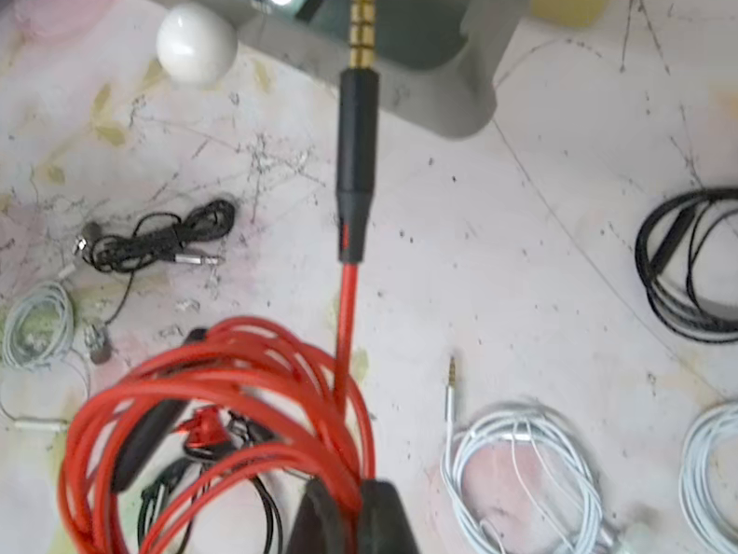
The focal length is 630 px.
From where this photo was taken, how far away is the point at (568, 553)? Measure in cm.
Approx. 32.7 cm.

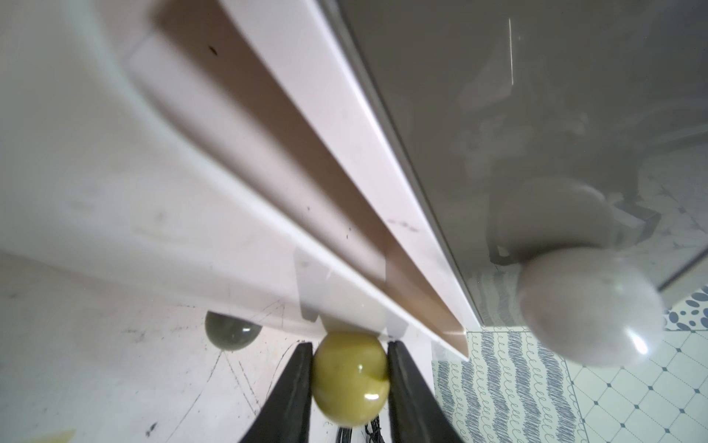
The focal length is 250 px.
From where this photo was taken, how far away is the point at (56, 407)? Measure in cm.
Approx. 9.7 cm.

